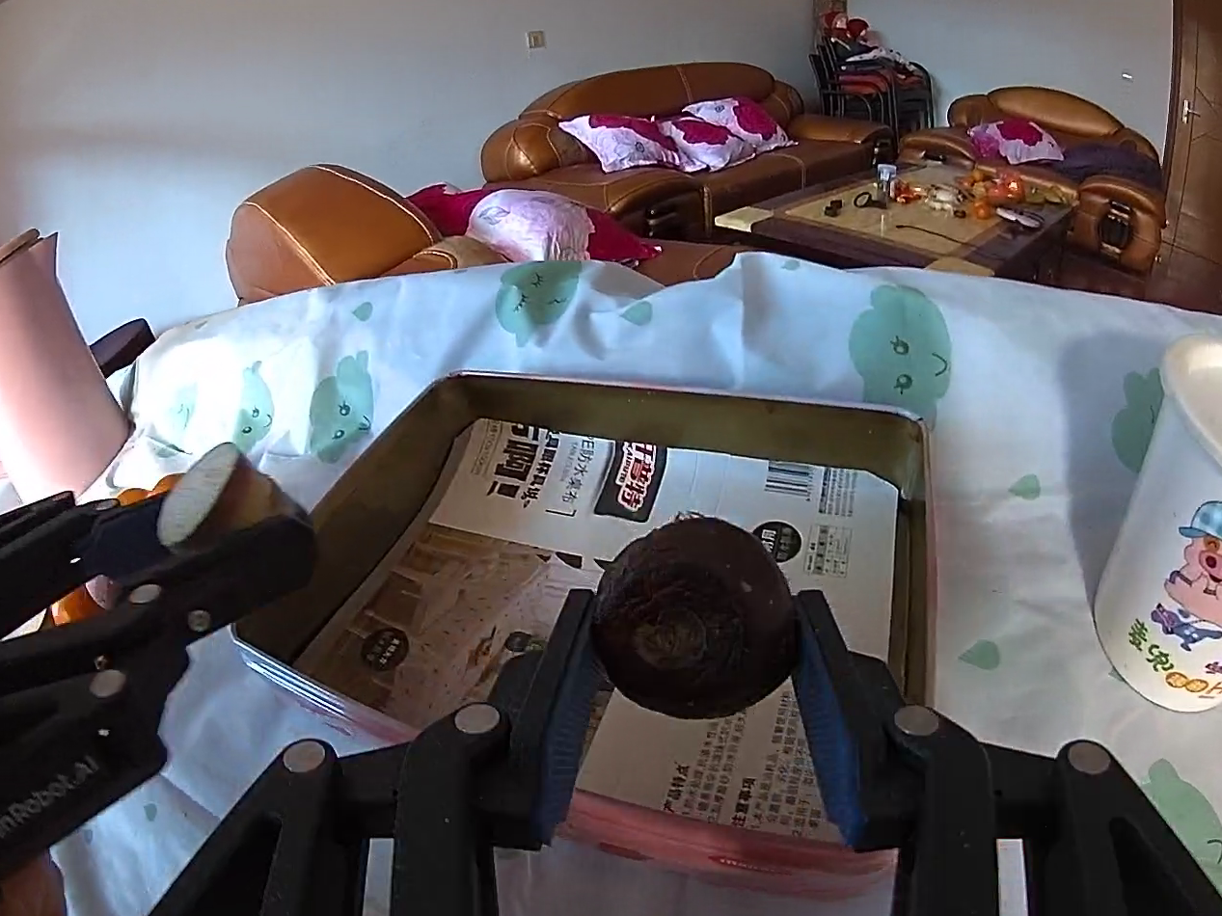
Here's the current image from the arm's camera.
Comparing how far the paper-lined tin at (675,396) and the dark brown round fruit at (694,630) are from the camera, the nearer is the dark brown round fruit.
